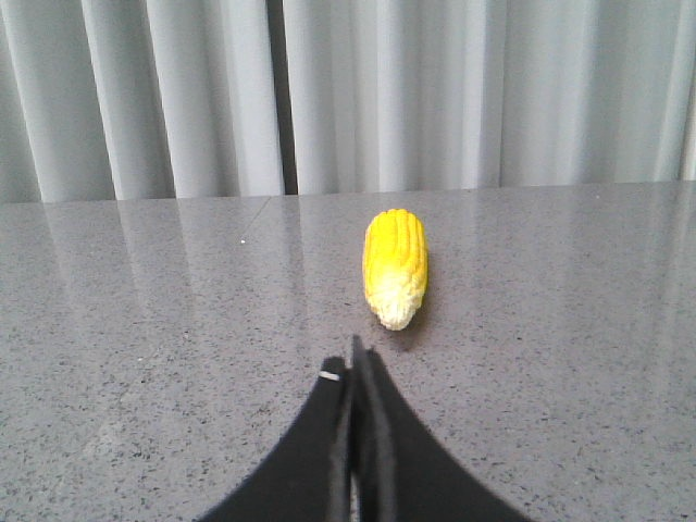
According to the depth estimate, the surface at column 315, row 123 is 0.726 meters from the camera.
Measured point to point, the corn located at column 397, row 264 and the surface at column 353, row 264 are 0.121 meters apart.
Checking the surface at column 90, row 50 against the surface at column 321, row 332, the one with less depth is the surface at column 321, row 332.
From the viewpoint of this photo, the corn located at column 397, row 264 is 0.368 meters away.
